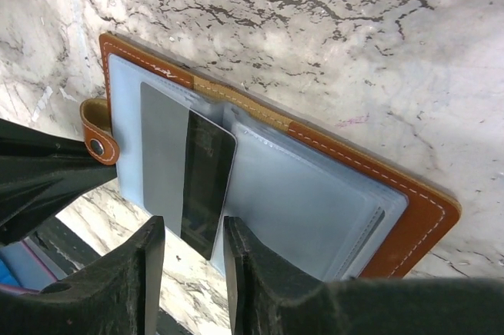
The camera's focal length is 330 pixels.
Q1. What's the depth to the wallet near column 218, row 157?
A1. 0.138 metres.

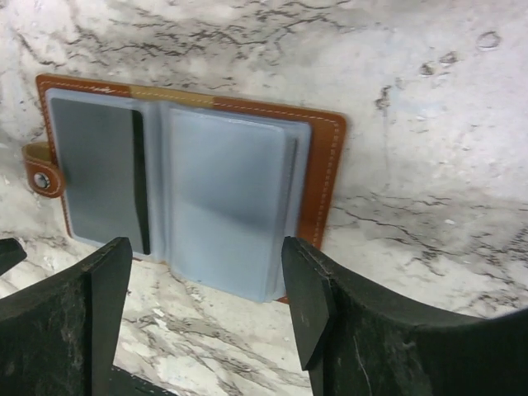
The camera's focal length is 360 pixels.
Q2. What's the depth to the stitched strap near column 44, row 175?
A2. 0.196 metres.

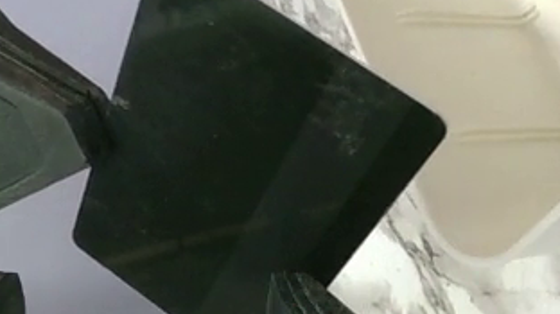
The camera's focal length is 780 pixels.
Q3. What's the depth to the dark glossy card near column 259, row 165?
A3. 0.145 metres.

